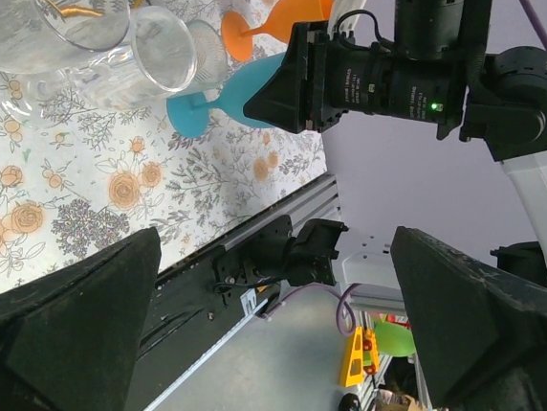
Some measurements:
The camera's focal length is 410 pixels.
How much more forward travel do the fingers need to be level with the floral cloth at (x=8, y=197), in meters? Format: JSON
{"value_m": 0.139}
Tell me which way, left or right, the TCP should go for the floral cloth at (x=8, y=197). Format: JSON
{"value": "left"}
